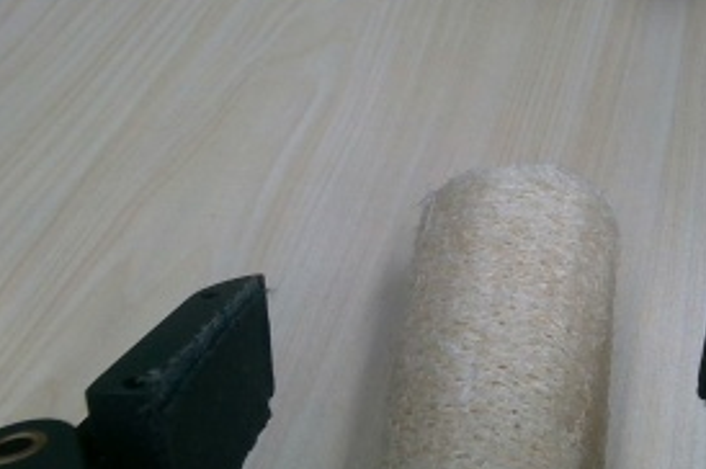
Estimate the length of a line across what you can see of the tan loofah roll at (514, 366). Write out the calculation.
Actual size ≈ 4.4 cm
Opposite edges: (397, 356), (608, 375)
Apparent size = √((608 − 397)² + (375 − 356)²) = 212 px
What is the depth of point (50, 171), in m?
0.19
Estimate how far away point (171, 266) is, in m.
0.17
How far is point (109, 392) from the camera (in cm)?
6.2
